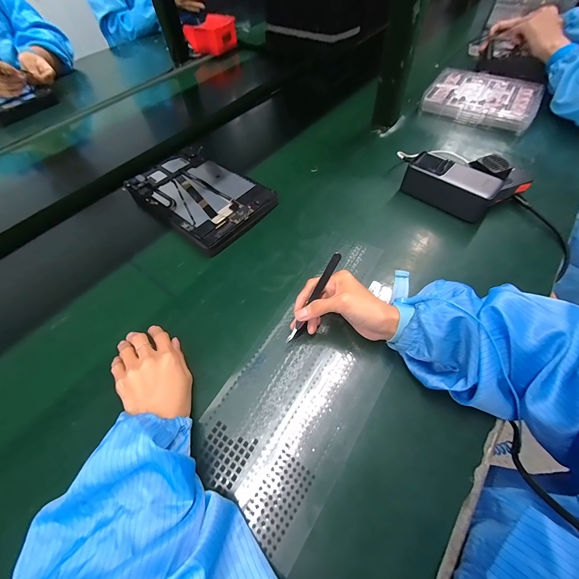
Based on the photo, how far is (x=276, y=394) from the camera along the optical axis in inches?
11.69

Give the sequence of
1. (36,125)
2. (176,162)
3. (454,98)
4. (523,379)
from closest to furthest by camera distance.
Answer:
(523,379)
(176,162)
(454,98)
(36,125)

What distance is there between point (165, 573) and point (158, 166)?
0.556 metres

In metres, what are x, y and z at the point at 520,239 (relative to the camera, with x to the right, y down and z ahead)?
(0.336, -0.073, 0.394)

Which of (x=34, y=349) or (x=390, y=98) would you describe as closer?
(x=34, y=349)

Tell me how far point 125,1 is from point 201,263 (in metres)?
1.176

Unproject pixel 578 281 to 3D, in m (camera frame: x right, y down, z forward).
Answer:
(0.750, -0.021, 0.702)

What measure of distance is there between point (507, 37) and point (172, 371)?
981mm

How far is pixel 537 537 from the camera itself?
15.7 centimetres

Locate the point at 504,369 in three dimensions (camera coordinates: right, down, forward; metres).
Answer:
(0.205, 0.077, 0.258)

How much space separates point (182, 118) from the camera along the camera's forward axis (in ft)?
3.803

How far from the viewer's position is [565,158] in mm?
507

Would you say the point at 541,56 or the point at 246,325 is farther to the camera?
the point at 541,56

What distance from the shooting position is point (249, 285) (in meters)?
0.373

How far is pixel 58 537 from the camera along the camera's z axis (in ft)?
0.692

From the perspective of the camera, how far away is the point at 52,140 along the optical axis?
77.7cm

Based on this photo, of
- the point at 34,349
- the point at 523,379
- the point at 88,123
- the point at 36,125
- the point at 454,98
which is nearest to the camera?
the point at 523,379

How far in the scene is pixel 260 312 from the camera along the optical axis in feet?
1.165

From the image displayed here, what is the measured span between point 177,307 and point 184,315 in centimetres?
1.7

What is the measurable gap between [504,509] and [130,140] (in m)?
1.454

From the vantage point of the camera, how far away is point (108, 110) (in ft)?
3.316

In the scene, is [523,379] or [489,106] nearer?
[523,379]

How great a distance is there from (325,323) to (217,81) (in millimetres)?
951
